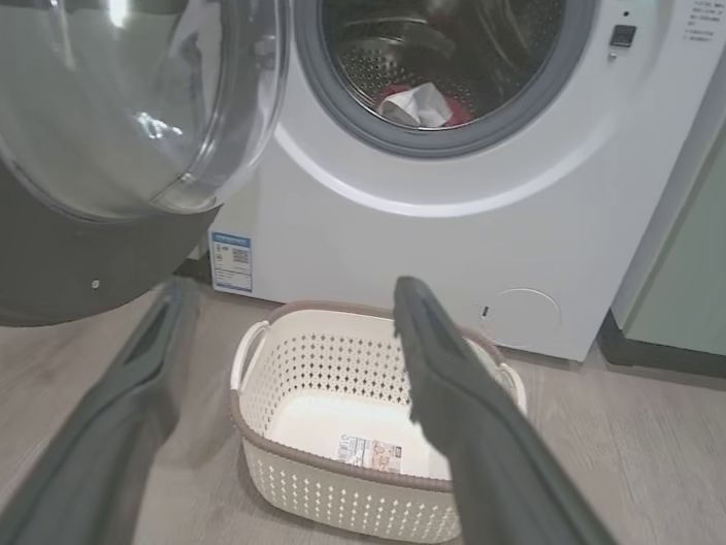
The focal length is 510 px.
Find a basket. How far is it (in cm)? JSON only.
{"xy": [348, 468], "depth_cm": 45.3}
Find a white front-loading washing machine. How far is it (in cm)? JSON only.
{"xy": [572, 32], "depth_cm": 54.7}
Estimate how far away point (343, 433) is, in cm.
66.5
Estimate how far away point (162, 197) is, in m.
0.449
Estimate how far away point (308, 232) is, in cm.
76.5
